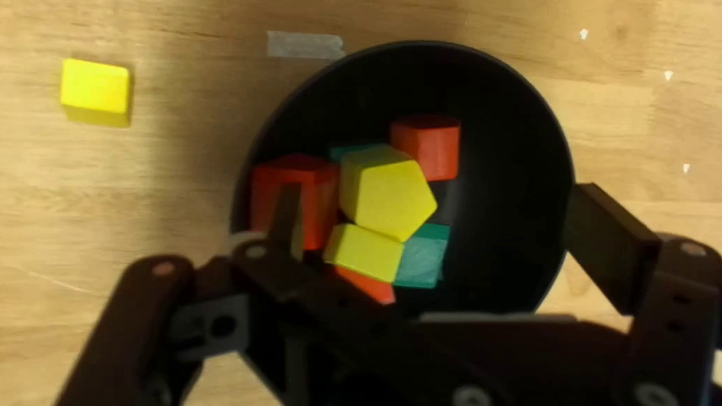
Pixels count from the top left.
> In terms of width, is the smaller yellow block at (365, 252) smaller than 4 centimeters?
Yes.
> In image coordinates, must the yellow pentagonal block at (392, 197) move up or down to reach the teal block at (421, 260)?
Down.
> camera frame: the location of the yellow pentagonal block at (392, 197) relative to the smaller yellow block at (365, 252), as left/right, up/down, forward/back distances?
1.2 centimeters to the right, 2.4 centimeters up, 0.3 centimeters forward.
